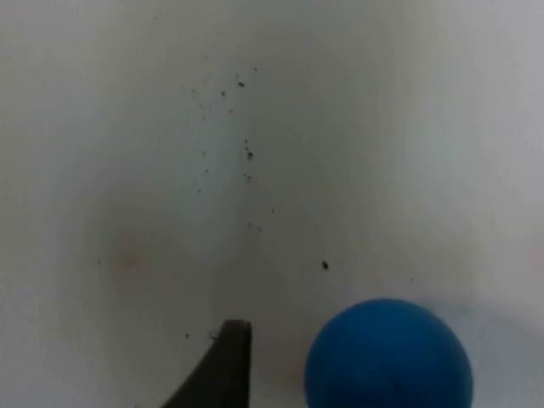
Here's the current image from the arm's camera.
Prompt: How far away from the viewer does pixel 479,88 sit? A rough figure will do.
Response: Around 16 cm

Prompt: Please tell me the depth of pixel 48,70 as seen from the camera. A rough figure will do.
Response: Around 16 cm

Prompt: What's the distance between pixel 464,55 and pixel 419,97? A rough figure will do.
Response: Around 2 cm

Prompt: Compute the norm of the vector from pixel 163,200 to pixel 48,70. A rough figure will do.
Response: Around 5 cm

